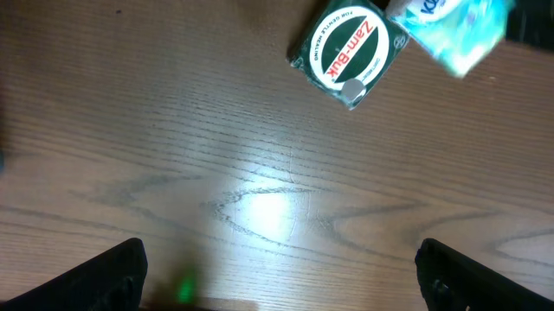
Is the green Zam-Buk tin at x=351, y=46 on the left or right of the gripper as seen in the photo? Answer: Right.
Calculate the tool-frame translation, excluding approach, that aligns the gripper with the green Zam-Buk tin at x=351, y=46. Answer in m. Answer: Right by 0.050 m; up by 0.055 m.
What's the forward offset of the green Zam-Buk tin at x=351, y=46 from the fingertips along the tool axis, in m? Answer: About 0.136 m.
